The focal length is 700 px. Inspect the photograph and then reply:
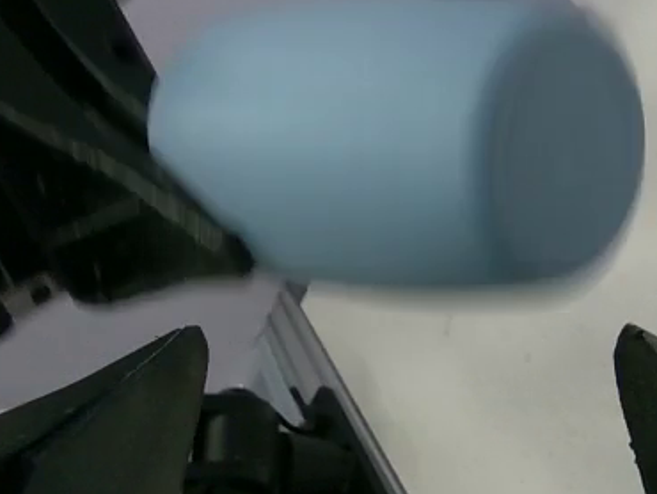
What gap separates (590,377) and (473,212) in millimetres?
334

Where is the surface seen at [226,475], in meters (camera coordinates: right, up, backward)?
(-0.071, -0.162, -0.510)

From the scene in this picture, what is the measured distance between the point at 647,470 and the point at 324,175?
8.0cm

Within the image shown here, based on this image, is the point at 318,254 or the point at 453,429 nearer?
the point at 318,254

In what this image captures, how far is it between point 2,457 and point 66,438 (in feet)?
0.04

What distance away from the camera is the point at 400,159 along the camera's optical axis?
0.12 m

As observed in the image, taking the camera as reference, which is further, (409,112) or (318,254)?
(318,254)

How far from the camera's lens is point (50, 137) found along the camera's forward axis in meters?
0.18

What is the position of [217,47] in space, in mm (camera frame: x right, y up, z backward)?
(-25, 46, -163)

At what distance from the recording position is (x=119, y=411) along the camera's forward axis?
0.358ft

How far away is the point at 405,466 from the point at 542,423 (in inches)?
5.80

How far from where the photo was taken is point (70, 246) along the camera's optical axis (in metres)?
0.21

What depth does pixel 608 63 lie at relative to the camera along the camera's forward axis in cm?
11.9

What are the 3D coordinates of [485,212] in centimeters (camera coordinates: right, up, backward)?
(2.5, 0.6, -10.9)

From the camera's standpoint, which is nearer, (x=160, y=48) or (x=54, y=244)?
(x=54, y=244)

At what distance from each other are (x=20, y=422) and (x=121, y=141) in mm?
103

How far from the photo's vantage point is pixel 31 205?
0.21 meters

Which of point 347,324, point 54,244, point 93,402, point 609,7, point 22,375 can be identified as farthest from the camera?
point 22,375

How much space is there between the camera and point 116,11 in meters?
0.21

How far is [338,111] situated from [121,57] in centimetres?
10.4

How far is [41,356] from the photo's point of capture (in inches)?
31.27

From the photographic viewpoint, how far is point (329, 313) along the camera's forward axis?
28.89 inches

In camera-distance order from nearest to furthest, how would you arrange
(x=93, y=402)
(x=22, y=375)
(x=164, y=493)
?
(x=93, y=402), (x=164, y=493), (x=22, y=375)
